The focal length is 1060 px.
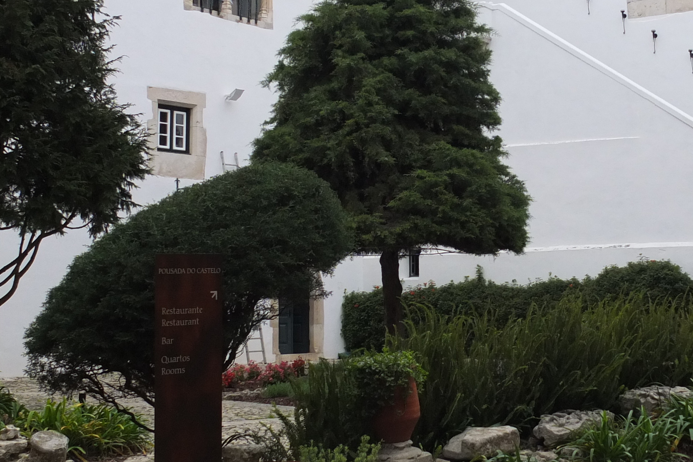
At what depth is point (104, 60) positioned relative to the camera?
8.29m

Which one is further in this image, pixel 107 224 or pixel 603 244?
pixel 603 244

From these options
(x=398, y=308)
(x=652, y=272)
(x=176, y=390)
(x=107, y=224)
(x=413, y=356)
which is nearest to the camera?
(x=176, y=390)

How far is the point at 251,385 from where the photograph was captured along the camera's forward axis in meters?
13.6

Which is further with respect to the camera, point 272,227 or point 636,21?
point 636,21

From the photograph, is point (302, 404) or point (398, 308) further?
point (398, 308)

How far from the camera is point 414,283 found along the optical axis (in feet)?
54.0

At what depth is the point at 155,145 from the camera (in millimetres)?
15011

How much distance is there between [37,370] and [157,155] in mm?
8631

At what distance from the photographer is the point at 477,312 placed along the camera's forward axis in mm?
14867

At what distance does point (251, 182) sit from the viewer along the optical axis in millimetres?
6662

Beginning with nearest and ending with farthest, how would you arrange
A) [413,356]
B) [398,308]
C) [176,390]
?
[176,390], [413,356], [398,308]

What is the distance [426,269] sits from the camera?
1652 centimetres

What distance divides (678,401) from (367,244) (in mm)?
3140

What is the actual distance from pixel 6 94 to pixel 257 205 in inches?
87.4

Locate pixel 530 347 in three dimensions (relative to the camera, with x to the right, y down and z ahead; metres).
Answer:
(1.21, 0.77, 6.93)

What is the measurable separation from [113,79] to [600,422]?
32.3ft

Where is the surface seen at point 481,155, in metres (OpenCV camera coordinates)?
(1.23, -0.69, 9.51)

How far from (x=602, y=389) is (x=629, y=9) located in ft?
39.1

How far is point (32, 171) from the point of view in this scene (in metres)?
7.73

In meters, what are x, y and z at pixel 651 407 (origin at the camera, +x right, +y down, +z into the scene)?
(2.09, 1.22, 7.14)

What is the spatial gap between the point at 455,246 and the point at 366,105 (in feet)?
5.04

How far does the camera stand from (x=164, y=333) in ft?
15.3
